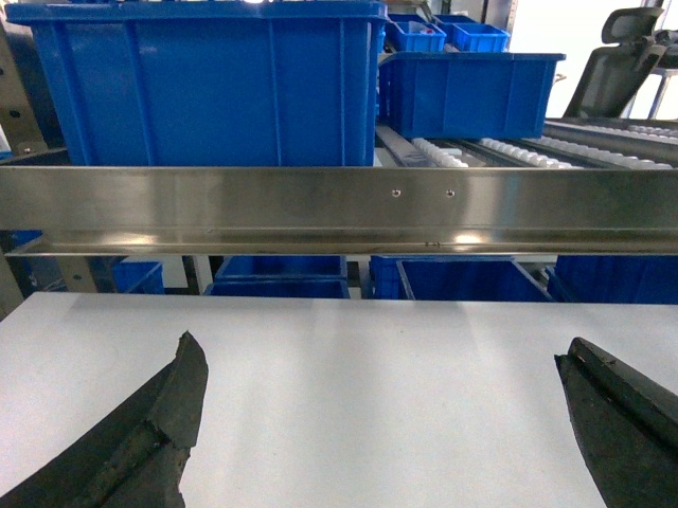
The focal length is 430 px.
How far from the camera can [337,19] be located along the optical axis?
39.7 centimetres

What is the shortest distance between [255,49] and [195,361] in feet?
1.276

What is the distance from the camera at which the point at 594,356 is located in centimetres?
8.9

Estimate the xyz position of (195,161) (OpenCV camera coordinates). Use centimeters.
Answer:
(-16.4, -11.0, 45.8)

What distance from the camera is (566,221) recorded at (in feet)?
1.615

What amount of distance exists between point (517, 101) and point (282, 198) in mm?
685

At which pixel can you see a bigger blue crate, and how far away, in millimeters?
[207,86], 424 millimeters

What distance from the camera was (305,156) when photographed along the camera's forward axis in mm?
455

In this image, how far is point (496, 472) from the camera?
0.359 meters

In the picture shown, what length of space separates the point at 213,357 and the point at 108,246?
0.182m

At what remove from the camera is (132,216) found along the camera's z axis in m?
0.470

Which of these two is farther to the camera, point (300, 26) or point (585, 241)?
point (585, 241)

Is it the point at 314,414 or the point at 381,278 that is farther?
the point at 381,278

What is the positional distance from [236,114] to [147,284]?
3.450 feet

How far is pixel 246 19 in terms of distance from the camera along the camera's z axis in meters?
0.396

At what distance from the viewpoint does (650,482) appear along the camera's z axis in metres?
0.070

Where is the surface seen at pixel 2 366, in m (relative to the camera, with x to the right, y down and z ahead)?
(-0.371, 0.111, 0.457)

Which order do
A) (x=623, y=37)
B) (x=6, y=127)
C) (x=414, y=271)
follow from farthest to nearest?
(x=623, y=37) → (x=414, y=271) → (x=6, y=127)
